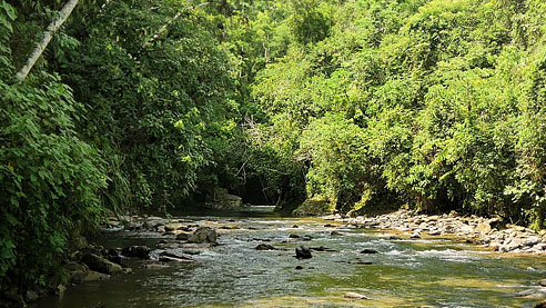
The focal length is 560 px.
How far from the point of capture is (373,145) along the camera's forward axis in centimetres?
2240

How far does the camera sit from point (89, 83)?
8.50m

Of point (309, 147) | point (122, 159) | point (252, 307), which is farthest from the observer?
point (309, 147)

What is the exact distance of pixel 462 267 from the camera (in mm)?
10707

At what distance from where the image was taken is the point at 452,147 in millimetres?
17141

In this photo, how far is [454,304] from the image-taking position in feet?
25.0

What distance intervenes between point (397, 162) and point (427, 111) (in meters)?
2.31

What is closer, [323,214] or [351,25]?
[323,214]

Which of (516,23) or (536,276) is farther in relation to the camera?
(516,23)

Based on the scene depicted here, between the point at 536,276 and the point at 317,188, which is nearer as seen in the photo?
the point at 536,276

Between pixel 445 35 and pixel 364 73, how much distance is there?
4.67m

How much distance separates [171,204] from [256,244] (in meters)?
3.51

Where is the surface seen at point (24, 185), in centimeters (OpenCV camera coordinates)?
(-198, 24, 482)

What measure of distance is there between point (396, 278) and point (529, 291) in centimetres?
233

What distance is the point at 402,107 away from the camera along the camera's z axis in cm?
2275

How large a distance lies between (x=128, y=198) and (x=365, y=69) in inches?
896

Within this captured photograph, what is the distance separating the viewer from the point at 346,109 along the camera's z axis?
92.3 feet

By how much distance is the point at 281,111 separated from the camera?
3467 cm

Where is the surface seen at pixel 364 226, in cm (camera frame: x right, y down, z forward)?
(330, 258, 2014)

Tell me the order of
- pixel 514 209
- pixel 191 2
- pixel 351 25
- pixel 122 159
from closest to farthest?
pixel 122 159 → pixel 191 2 → pixel 514 209 → pixel 351 25

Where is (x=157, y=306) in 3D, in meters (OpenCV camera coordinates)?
(-1.50, 1.99, 7.76)

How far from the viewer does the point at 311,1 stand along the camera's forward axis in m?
40.4

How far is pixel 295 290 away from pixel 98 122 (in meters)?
3.84
